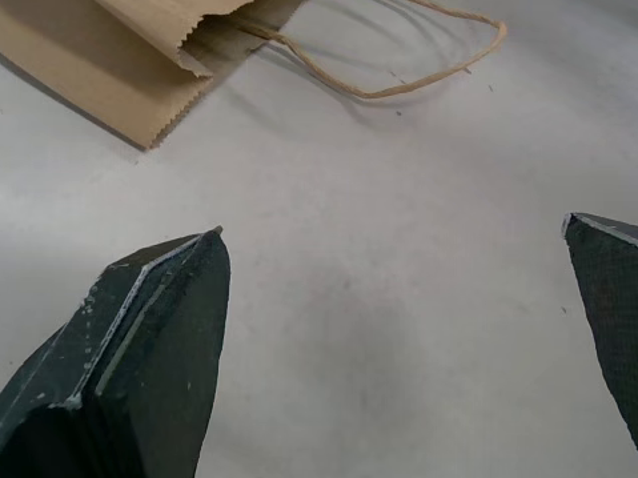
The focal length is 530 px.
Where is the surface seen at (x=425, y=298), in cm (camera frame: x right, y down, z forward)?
(3.1, 1.7, 15.4)

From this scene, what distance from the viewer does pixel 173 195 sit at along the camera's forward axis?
0.504 feet

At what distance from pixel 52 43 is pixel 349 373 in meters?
0.134

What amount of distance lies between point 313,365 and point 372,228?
0.048 m

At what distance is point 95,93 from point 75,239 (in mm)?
50

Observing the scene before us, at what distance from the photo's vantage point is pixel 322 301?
147 mm

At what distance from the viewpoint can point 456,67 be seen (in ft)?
0.701

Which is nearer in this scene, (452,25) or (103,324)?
(103,324)

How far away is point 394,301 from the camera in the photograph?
152 mm

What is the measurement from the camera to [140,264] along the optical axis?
75 millimetres

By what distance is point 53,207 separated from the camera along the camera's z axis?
14.3cm

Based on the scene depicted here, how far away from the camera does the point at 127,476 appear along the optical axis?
2.45 inches

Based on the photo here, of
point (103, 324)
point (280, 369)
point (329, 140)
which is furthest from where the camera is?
point (329, 140)

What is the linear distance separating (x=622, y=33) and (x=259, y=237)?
235 millimetres

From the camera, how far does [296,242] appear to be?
0.510 ft

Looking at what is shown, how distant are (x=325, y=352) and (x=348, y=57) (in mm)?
121

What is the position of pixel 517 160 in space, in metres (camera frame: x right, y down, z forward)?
(0.074, -0.029, 0.193)

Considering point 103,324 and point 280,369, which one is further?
point 280,369

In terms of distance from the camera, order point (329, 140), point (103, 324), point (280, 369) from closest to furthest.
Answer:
point (103, 324)
point (280, 369)
point (329, 140)

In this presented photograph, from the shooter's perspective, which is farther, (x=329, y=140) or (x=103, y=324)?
(x=329, y=140)

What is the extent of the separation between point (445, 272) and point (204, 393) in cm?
9.6

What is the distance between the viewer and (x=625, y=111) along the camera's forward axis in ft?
0.748

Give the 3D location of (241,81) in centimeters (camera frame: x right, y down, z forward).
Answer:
(-2.7, -5.6, 18.6)
